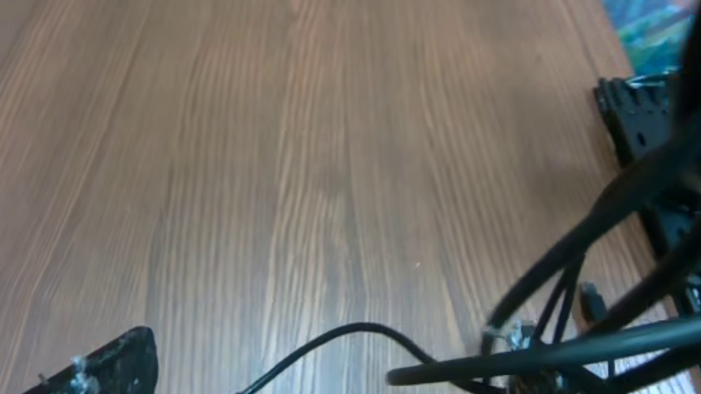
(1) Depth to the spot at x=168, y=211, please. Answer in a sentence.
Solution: It's roughly 44.9 cm from the lens.
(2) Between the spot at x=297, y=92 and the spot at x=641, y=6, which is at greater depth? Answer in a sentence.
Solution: The spot at x=641, y=6 is the more distant one.
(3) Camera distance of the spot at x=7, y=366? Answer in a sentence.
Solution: That's 37.4 cm.
